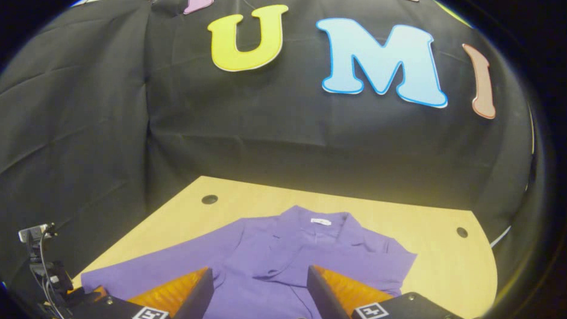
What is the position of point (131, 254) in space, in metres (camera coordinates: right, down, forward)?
(-0.374, 0.257, 0.311)

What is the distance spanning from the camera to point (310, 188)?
2.012 ft

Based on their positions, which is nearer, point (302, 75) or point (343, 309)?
point (343, 309)

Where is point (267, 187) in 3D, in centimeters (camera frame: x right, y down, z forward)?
(-5.5, 10.9, 64.6)

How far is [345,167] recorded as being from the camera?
0.550 m

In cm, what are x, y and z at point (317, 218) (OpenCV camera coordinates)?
(8.9, 16.7, 46.5)

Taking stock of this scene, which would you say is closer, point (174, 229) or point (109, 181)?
point (174, 229)

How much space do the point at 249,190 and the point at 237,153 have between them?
153mm

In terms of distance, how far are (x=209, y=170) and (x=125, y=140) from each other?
45.3 cm

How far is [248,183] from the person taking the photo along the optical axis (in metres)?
0.682

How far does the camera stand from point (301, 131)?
0.561 meters

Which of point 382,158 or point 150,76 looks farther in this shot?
point 150,76

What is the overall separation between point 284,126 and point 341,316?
0.551m

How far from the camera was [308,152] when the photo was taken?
57.4 centimetres

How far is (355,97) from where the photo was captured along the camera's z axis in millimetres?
476

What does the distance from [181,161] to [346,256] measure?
0.767 metres

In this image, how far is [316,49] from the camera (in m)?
0.467

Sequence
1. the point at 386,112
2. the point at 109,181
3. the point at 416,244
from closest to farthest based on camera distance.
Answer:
the point at 416,244
the point at 386,112
the point at 109,181

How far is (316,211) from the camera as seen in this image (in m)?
0.505

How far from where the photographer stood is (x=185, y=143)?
733mm

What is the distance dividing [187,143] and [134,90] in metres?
0.413

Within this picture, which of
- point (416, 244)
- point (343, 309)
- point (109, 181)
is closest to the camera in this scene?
point (343, 309)

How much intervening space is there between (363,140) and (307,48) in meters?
0.336
